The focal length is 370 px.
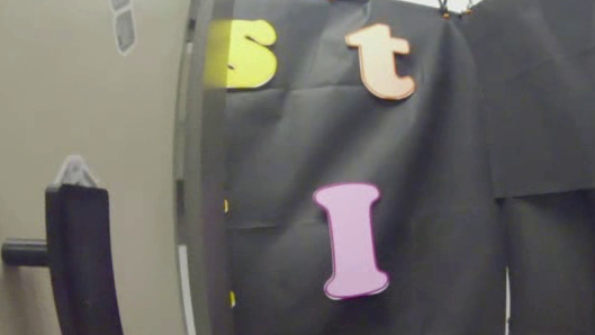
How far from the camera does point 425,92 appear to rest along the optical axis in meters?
0.961

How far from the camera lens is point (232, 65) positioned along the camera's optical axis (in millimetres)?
911

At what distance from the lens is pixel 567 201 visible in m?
0.668

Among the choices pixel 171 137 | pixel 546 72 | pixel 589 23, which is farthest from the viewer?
pixel 546 72

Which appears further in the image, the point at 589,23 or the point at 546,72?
the point at 546,72

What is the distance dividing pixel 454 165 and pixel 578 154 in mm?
345

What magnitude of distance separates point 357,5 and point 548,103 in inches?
26.45

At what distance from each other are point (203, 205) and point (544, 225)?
0.810 meters

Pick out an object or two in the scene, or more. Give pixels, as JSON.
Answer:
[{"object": "dark handle", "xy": [81, 288]}]

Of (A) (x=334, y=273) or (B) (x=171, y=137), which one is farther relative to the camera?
(A) (x=334, y=273)

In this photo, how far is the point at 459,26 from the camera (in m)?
1.027

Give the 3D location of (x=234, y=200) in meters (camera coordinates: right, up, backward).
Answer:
(-0.149, -0.086, -0.837)

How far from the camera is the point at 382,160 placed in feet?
2.931

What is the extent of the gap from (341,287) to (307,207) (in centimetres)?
22.9

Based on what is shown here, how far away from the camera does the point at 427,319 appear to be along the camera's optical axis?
0.806 meters

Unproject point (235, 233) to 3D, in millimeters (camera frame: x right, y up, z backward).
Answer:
(-145, -170, -814)

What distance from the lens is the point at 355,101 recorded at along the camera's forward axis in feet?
3.061

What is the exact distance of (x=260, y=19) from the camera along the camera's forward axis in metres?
0.971
